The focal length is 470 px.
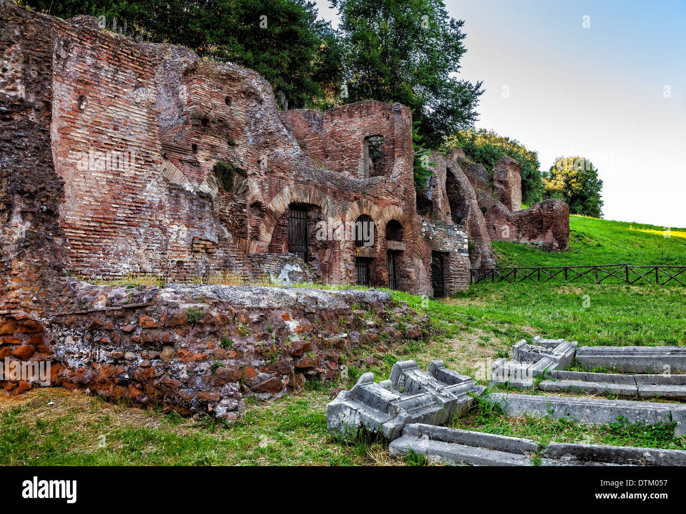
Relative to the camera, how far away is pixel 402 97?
26.5 meters

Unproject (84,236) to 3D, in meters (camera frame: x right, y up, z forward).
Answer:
(-4.61, 0.36, 8.33)

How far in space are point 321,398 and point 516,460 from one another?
3.00 meters

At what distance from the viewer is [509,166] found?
32.5m

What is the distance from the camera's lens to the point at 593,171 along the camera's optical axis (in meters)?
46.2

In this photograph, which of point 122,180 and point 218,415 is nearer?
point 218,415

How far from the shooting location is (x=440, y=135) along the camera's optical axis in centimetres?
2944

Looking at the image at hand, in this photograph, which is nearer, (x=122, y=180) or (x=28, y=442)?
(x=28, y=442)

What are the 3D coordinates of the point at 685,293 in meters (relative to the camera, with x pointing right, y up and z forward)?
(11.22, -1.19, 15.22)

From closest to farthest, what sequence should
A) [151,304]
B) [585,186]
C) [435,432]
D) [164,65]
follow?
[435,432], [151,304], [164,65], [585,186]

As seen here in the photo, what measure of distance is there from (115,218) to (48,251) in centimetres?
242

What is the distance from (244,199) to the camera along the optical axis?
39.3 feet

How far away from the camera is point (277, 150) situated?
13789 millimetres

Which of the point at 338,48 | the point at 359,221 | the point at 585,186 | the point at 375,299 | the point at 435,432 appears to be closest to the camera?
the point at 435,432

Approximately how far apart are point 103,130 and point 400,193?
11.3 meters

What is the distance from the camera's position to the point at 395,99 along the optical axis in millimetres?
26722

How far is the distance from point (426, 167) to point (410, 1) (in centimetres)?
1232

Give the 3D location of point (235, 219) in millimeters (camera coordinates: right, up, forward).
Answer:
(-2690, 940, 11730)

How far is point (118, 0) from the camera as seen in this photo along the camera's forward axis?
57.9 feet

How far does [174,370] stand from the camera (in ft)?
17.1

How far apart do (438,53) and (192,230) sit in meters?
23.8

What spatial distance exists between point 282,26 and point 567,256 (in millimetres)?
18503

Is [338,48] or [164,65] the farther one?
[338,48]
